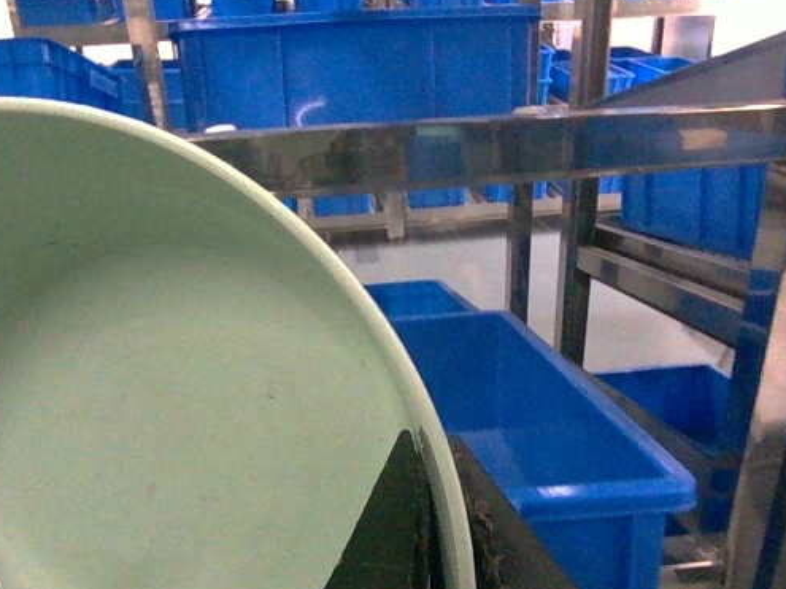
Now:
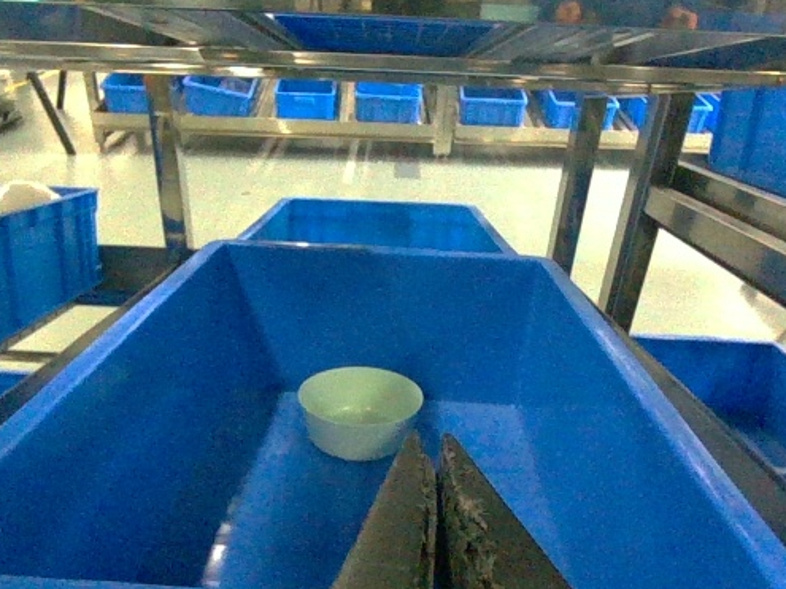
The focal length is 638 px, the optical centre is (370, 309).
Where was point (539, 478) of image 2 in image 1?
[525, 477]
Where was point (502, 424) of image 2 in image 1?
[491, 444]
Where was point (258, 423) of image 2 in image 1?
hidden
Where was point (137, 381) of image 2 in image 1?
hidden
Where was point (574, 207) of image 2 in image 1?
[521, 270]
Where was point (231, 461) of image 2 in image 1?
hidden
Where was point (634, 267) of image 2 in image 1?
[577, 313]
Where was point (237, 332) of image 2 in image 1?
hidden
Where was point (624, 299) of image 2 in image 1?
[573, 341]
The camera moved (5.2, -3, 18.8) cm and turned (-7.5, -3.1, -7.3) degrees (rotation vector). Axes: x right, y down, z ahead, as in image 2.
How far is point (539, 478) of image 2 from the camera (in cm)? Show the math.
In image 1: (525, 477)
Lens distortion: small
Corrected for the turn = (525, 477) rotated by (7.5, 3.1, 7.3) degrees = (540, 412)
Shift in y = 412 − 478 = -66 px
Pixels from centre = 412 − 309 = 103 px
Depth = (focal length × move down − pixels from centre × move ahead) / shift = (638 × (-3) − 103 × 18.8) / (-66) = (-1914 − 1936.4) / (-66) = -3850.4 / (-66) = 58.3 cm
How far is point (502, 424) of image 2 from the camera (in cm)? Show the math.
In image 1: (491, 444)
Lens distortion: small
Corrected for the turn = (491, 444) rotated by (7.5, 3.1, 7.3) degrees = (511, 376)
Shift in y = 376 − 424 = -48 px
Pixels from centre = 376 − 309 = 67 px
Depth = (focal length × move down − pixels from centre × move ahead) / shift = (638 × (-3) − 67 × 18.8) / (-48) = (-1914 − 1259.6) / (-48) = -3173.6 / (-48) = 66.1 cm
